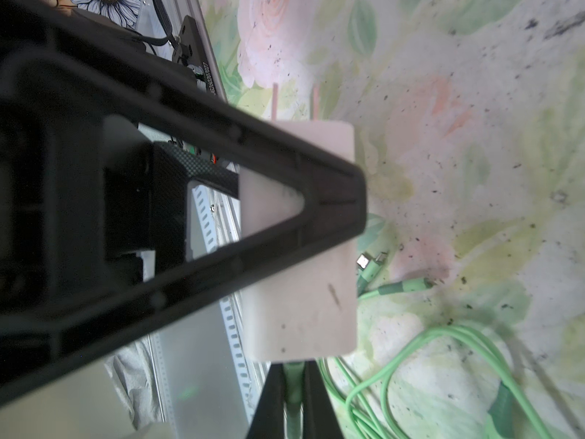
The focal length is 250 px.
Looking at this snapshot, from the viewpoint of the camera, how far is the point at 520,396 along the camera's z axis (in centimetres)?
11.3

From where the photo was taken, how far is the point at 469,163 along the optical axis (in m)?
0.125

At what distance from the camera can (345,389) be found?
19.1 cm

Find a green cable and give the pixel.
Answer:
(399,359)

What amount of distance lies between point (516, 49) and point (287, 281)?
14.0 centimetres

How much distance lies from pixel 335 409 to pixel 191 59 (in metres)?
0.396

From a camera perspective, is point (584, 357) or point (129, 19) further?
point (129, 19)

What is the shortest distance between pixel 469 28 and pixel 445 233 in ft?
0.312

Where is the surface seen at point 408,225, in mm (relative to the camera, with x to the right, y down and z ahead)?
(70, 4, 149)

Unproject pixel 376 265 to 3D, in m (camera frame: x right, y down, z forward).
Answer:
(0.057, 0.029, 0.165)

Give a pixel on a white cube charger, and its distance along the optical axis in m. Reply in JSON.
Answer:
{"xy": [303, 312], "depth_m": 0.067}

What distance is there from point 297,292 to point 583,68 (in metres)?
0.139

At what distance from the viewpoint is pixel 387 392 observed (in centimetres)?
16.5

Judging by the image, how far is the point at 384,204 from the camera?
0.159 meters

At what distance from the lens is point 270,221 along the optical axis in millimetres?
66

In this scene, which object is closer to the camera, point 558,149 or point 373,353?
point 558,149

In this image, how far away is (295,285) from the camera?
0.067m

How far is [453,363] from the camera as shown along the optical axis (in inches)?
5.29

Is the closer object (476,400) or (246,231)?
(246,231)
